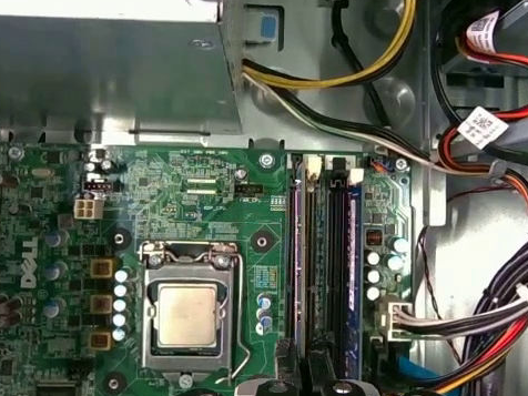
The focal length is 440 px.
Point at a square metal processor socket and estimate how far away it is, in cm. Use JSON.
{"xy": [185, 304], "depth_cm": 22.6}
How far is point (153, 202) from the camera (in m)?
0.234
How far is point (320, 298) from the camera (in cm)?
22.7
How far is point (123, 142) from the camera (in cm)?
24.1
